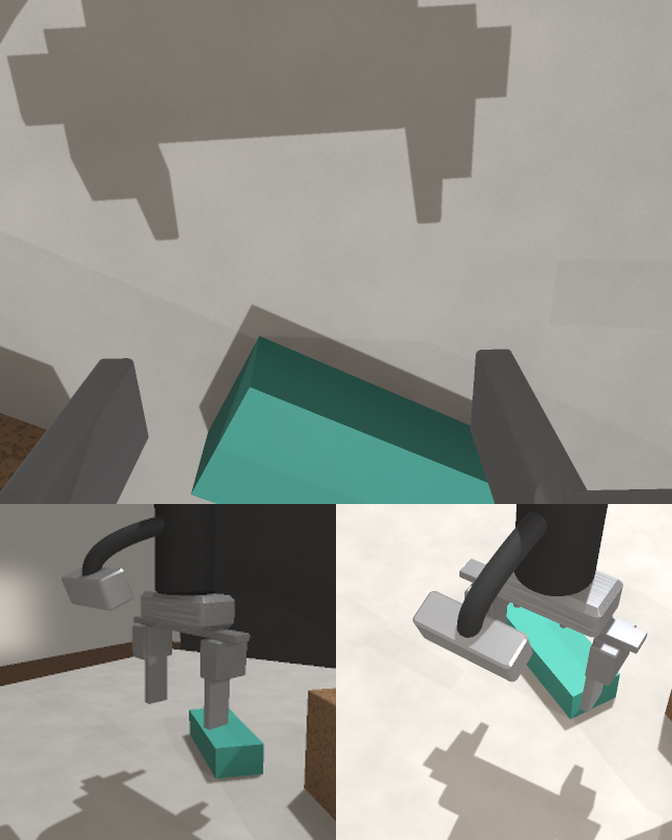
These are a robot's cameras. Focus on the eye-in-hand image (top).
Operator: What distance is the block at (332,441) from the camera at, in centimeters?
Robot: Looks like 16.8 cm.
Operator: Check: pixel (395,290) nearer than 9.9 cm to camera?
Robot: No
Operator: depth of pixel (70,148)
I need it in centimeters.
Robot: It's 16.2 cm away.
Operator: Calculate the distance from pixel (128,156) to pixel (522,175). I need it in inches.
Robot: That's roughly 4.8 in.
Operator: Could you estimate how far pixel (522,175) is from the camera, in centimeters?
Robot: Roughly 17.0 cm.
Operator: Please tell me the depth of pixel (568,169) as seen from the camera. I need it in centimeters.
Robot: That's 17.0 cm.
